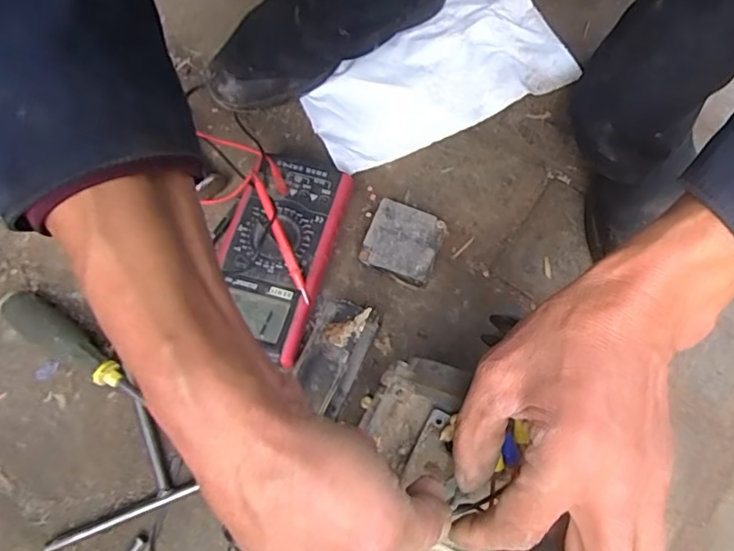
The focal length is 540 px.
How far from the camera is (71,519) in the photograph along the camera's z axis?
450 mm

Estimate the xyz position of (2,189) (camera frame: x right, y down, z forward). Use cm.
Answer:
(-12.5, -3.0, 20.1)

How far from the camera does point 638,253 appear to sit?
0.239 meters

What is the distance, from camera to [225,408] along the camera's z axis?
7.53 inches

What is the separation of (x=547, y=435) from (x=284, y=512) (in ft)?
0.342

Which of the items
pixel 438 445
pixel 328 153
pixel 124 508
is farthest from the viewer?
pixel 328 153

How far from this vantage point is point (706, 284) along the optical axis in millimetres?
234

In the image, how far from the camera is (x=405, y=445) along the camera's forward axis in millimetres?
311

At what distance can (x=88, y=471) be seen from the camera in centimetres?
45.9

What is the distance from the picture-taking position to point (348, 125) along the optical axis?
1.784ft

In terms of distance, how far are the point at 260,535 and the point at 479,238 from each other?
0.356m

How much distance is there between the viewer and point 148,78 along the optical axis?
22.1cm

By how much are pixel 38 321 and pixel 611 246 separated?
47.9cm

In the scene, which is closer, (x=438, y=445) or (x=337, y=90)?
(x=438, y=445)

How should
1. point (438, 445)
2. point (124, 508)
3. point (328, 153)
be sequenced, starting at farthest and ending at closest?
1. point (328, 153)
2. point (124, 508)
3. point (438, 445)

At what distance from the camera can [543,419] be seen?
0.217m

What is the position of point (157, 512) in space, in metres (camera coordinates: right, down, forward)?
(-0.162, 0.185, 0.442)

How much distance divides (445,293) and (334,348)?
117mm

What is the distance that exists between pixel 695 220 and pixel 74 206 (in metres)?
0.249

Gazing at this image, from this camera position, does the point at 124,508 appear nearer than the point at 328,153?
Yes

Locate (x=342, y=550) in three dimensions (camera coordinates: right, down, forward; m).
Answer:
(-0.008, 0.098, 0.194)

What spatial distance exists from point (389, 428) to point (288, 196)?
9.57 inches

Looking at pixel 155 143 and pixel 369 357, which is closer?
pixel 155 143
